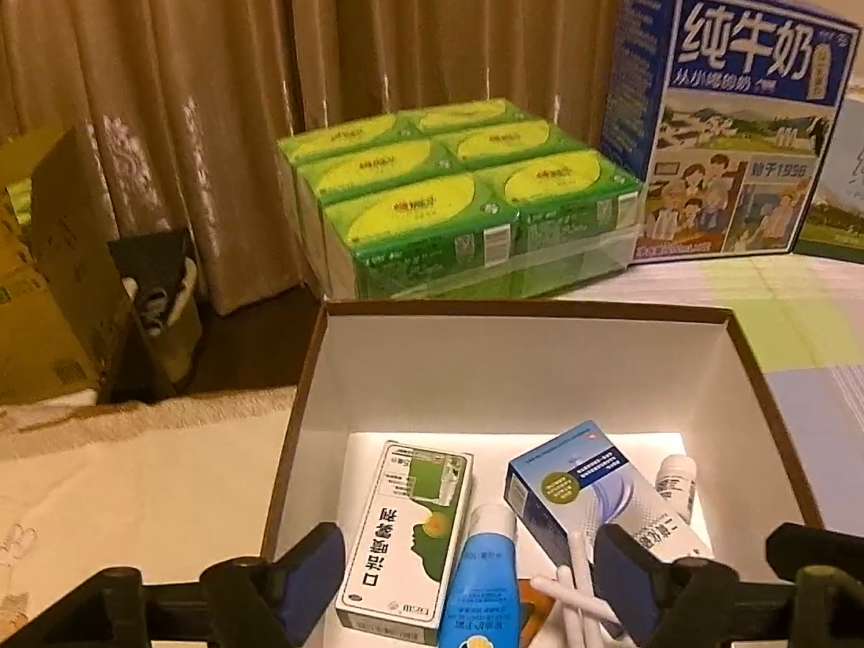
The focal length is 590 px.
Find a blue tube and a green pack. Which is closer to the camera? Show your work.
Blue tube: pixel (478, 642), depth ≈ 28.3 cm
Green pack: pixel (422, 238), depth ≈ 40.6 cm
Compare the depths: 28.3 < 40.6
Closer to the camera: blue tube
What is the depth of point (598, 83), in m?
1.329
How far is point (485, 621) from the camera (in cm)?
29.0
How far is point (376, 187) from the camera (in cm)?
45.0
